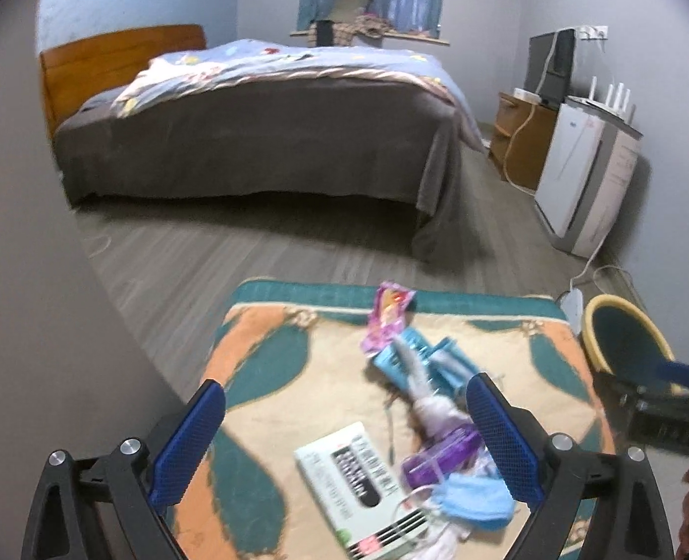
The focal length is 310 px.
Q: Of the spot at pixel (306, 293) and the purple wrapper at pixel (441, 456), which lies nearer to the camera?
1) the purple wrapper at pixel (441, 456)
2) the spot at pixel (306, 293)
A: 1) the purple wrapper at pixel (441, 456)
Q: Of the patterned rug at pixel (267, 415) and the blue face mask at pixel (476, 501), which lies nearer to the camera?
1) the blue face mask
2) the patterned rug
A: 1) the blue face mask
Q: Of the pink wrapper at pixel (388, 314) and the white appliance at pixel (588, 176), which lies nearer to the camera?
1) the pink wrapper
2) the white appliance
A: 1) the pink wrapper
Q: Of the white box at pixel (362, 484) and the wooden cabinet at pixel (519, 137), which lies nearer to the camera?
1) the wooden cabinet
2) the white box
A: 2) the white box
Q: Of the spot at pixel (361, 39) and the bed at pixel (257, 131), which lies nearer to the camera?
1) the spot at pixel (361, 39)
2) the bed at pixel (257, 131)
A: 2) the bed at pixel (257, 131)
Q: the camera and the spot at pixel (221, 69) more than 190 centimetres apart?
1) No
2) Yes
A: 1) No
